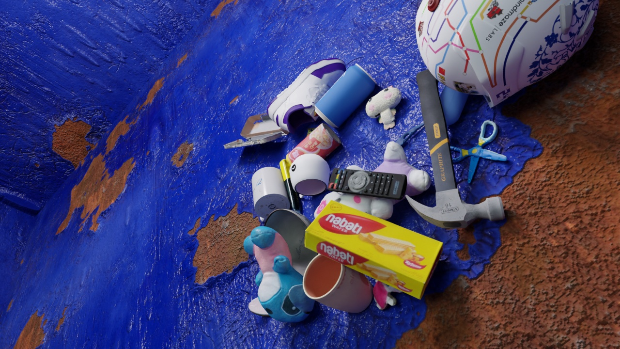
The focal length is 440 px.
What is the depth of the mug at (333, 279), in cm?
76.1
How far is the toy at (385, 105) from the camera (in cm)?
96.9
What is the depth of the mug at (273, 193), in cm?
107.6
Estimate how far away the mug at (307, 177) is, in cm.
100.2
